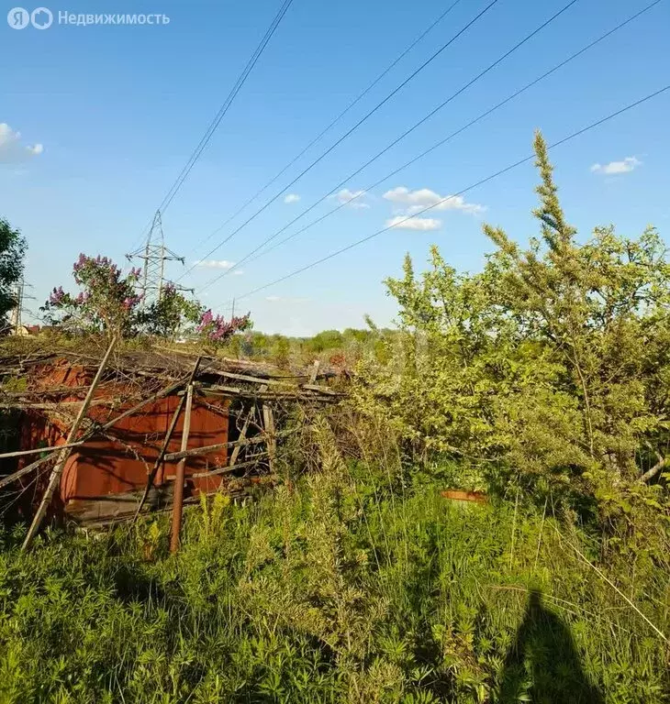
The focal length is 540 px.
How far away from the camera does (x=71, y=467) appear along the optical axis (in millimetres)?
6875

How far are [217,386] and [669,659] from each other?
567 cm

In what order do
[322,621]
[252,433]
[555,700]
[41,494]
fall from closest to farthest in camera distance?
[322,621], [555,700], [41,494], [252,433]

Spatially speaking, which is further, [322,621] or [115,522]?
[115,522]

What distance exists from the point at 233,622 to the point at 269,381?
14.5 feet

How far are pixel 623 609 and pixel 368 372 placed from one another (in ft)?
14.0

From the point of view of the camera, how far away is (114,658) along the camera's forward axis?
133 inches

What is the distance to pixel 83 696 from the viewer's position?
9.12ft

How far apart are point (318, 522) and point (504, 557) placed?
3043 millimetres

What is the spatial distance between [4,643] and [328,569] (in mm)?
2198

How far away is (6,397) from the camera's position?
6.28 metres

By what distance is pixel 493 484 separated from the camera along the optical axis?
6.59 metres

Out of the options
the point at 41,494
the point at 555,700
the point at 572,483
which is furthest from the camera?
the point at 41,494

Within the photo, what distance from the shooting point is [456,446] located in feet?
21.3

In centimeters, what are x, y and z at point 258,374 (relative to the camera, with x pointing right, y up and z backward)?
(-117, -34, -827)

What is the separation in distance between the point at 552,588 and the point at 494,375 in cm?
232

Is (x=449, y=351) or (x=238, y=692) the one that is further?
(x=449, y=351)

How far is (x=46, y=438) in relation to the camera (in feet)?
25.4

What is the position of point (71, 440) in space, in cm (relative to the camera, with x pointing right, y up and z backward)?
(-275, -92, -564)

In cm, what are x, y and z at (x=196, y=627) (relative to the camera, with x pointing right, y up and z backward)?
(-99, -198, -388)

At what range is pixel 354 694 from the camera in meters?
2.63

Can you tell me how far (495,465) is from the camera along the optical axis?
257 inches

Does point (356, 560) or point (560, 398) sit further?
point (560, 398)
